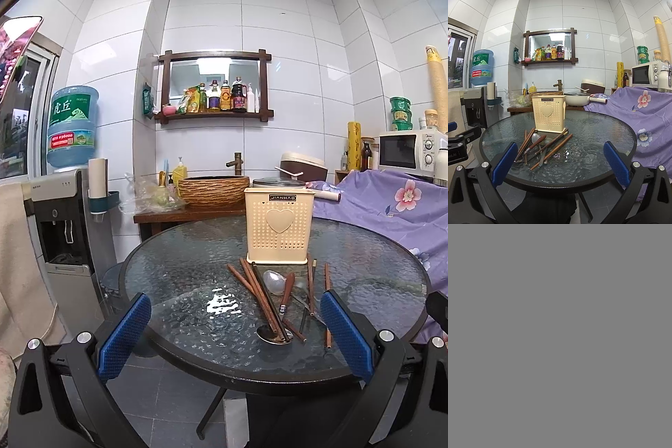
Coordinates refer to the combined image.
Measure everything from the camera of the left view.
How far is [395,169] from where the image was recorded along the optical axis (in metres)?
0.87

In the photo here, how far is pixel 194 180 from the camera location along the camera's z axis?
98.7 cm

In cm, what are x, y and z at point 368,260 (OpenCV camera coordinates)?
(34.9, 8.6, 42.1)

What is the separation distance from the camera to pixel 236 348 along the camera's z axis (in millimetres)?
225

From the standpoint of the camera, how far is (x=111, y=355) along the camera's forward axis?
0.06 m

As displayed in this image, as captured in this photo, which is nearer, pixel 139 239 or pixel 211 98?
pixel 139 239

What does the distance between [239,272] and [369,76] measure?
1.64 meters

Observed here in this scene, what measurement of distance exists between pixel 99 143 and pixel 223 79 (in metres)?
0.91

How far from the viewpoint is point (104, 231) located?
3.116 ft

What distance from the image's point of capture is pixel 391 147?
877 mm

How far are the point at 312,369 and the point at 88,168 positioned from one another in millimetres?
984

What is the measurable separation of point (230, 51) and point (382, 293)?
5.180 feet

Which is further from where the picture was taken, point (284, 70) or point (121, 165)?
point (284, 70)

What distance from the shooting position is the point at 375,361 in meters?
0.05

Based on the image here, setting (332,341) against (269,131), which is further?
(269,131)

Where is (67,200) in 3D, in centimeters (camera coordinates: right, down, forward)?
(-65.7, -10.3, 70.6)

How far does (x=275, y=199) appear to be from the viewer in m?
0.40
